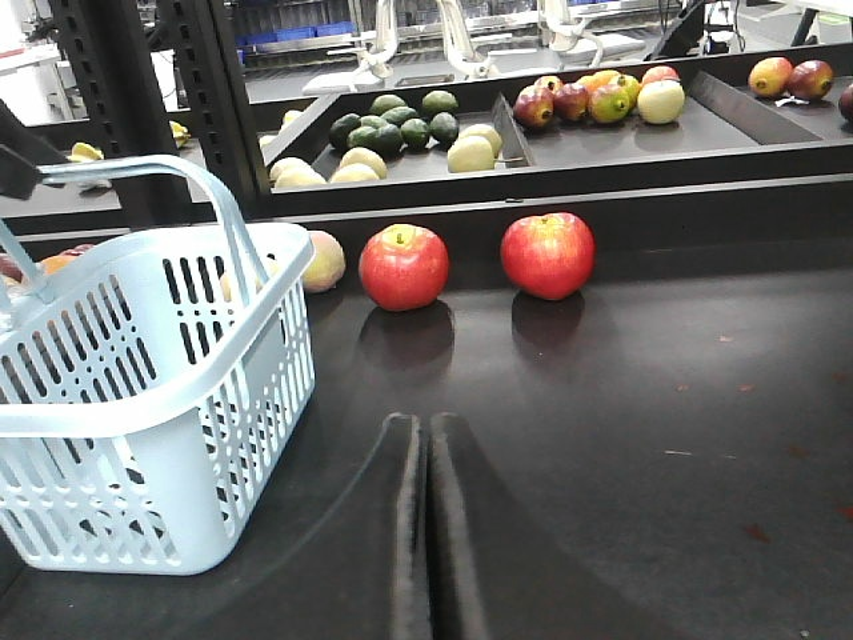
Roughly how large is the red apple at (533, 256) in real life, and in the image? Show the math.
Real size: about 9.5 cm
Edges: (501, 256), (593, 256)
Size in the image = 593 - 501 = 92 px
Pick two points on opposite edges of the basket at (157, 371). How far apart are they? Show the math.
Real size: about 26.1 cm
Edges: (157, 156), (157, 572)
Size in the image = 572 - 156 = 416 px
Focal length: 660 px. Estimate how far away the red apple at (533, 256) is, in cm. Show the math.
Distance from the camera = focal length * real size / size in the image = 660 * 9.5 / 92 = 68.2 cm
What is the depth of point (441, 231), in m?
0.80
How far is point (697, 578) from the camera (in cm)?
38.6
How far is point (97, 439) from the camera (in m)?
0.37
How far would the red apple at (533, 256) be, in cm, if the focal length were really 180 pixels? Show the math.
Distance from the camera = focal length * real size / size in the image = 180 * 9.5 / 92 = 18.6 cm
